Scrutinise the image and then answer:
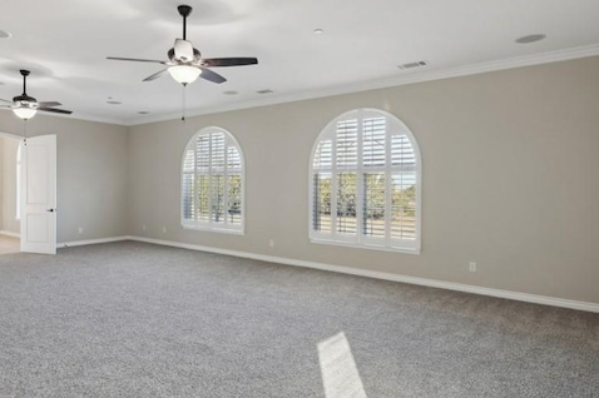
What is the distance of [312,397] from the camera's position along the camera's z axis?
2869mm

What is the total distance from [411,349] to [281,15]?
3198 mm

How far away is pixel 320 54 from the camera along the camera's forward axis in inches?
197

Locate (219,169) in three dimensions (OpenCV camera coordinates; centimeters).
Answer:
(-163, -60, 836)

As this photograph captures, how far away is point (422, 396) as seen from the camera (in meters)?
2.96

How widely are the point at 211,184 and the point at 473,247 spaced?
16.5 ft

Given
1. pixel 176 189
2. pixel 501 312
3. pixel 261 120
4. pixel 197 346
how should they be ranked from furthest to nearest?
1. pixel 176 189
2. pixel 261 120
3. pixel 501 312
4. pixel 197 346

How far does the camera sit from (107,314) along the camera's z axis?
4.39 meters

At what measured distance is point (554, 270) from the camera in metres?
5.22

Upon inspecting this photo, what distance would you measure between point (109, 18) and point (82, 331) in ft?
9.79

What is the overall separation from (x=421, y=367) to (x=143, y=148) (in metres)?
8.23

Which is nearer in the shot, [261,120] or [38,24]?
[38,24]

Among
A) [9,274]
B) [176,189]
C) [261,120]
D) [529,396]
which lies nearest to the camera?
[529,396]

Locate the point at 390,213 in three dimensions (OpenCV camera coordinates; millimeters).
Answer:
(1325, 209, 6379)

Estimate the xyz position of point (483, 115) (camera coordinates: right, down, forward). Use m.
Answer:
(2.33, -1.08, 5.60)

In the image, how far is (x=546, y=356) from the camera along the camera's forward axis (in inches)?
147

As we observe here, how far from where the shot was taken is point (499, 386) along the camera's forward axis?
3.15 metres

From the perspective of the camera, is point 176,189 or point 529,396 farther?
point 176,189

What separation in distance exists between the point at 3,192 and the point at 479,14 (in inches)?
462

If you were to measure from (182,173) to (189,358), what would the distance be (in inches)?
241

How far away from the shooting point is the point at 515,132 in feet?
17.6

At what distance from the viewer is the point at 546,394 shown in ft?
10.0

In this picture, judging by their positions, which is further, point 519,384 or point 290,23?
point 290,23
